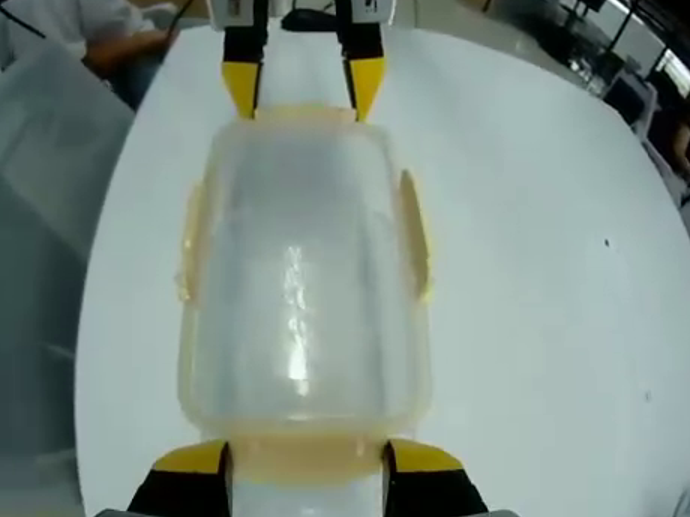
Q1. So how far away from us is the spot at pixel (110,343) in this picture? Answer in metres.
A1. Approx. 0.190 metres.

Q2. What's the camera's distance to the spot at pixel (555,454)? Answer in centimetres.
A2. Approx. 20.2 centimetres.

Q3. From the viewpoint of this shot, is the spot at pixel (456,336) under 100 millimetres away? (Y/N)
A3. N.

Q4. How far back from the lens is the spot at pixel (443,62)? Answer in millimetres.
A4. Approx. 450 millimetres.

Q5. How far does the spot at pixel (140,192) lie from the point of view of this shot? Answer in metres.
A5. Approx. 0.252 metres.

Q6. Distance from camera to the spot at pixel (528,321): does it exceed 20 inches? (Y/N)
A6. N.

